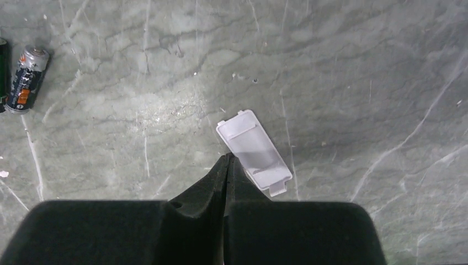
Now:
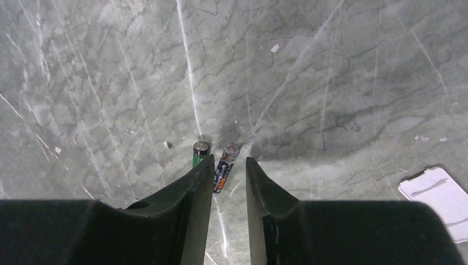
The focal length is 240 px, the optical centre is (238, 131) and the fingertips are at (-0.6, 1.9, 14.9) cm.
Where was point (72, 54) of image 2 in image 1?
out of view
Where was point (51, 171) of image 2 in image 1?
out of view
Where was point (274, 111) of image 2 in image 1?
[91, 12]
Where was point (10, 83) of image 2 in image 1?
out of view
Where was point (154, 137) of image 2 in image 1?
out of view
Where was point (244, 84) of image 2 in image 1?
out of view
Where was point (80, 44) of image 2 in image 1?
out of view
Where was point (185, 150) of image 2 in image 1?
out of view
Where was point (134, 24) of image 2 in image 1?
out of view
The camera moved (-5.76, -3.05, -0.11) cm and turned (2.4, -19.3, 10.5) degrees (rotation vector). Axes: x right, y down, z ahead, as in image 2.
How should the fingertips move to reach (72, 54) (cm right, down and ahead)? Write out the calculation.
Same point in image 1: out of view, so can't triangulate
Depth ≈ 15.3 cm
Right of the camera = (x − centre x) × depth / focal length = (72 − 238) × 15.3 / 240 = -10.6 cm
Down from the camera = (y − centre y) × depth / focal length = (54 − 131) × 15.3 / 240 = -4.9 cm
From the fingertips = (right, down, depth) − fingertips = (-10.6, -4.9, 15.3) − (-0.6, 1.9, 14.9) = (-10.0, -6.8, 0.4) cm
Is that point where the fingertips would close? no
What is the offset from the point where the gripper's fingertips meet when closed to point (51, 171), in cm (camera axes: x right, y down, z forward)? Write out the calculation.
Same point in image 1: out of view, so can't triangulate
Depth ≈ 22.4 cm
Right of the camera ≈ -17.7 cm
Down from the camera ≈ 3.8 cm
From the fingertips = (right, down, depth) − fingertips = (-17.7, 3.8, 22.4) − (-0.6, 1.9, 14.9) = (-17.1, 1.9, 7.5) cm
Is that point where the fingertips would close? no
